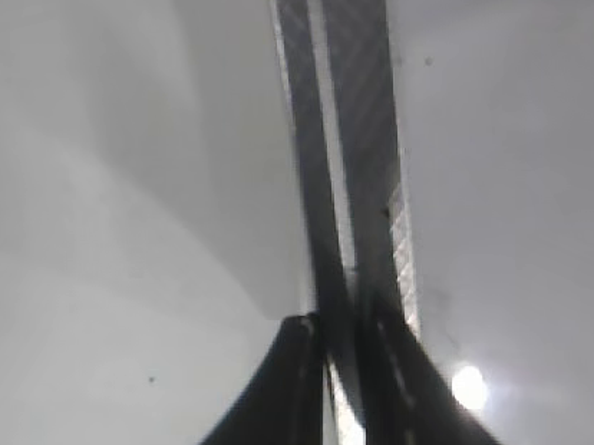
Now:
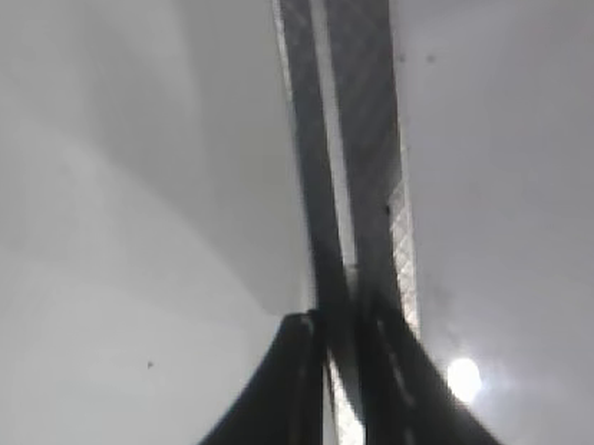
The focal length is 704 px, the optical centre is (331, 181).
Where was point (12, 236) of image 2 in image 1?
[29, 256]
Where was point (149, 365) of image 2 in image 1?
[161, 383]
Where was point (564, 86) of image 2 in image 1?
[566, 111]
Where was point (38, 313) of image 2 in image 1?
[53, 332]
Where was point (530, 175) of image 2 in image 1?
[534, 197]
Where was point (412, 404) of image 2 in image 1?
on the gripper
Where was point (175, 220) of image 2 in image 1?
[188, 241]
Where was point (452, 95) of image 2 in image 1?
[457, 119]
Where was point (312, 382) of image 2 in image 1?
on the gripper
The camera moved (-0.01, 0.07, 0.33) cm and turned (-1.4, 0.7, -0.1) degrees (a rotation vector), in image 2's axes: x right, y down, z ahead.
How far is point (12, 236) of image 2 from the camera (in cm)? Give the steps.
In image 1: (29, 256)
Lens distortion: small
Corrected for the turn = (29, 256) rotated by (1.4, -0.7, 0.1) degrees = (19, 238)
Shift in x = 19 − 12 = 7 px, too small to triangulate
Estimated depth ≈ 13.0 cm
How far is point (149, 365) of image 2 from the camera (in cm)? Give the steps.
In image 1: (161, 383)
Lens distortion: small
Corrected for the turn = (161, 383) rotated by (1.4, -0.7, 0.1) degrees = (153, 365)
Shift in x = 153 − 149 = 4 px, too small to triangulate
Estimated depth ≈ 14.4 cm
